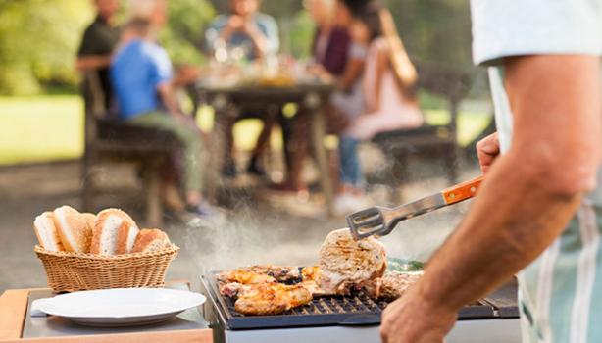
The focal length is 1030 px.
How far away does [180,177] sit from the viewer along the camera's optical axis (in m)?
7.72

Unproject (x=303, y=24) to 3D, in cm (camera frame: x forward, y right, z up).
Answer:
(1244, 3, 179)

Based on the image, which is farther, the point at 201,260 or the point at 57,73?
the point at 57,73

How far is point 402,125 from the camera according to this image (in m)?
7.72

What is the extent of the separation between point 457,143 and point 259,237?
176 cm

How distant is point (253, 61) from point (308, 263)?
311cm

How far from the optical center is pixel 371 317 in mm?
2141

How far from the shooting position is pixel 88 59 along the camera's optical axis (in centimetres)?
769

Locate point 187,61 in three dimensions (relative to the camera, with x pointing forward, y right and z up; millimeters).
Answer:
(13367, -1475, 1437)

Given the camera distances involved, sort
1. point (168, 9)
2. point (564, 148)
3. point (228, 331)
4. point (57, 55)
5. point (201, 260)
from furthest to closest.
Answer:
point (57, 55) → point (168, 9) → point (201, 260) → point (228, 331) → point (564, 148)

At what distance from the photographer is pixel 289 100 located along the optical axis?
304 inches

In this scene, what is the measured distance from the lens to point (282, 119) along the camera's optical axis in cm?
886

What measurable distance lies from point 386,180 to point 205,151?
1.69 meters

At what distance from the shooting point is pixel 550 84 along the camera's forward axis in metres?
1.19

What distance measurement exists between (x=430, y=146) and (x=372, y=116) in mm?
515

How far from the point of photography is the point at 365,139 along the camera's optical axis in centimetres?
783

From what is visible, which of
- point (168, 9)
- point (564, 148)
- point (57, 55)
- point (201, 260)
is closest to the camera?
point (564, 148)

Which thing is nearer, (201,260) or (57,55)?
(201,260)

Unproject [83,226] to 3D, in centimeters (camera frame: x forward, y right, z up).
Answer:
(240, -51, -13)

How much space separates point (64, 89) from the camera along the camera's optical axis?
62.8 ft

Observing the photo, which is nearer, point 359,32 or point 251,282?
point 251,282

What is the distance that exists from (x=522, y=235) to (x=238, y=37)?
7.88 meters

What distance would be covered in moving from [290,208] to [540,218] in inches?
274
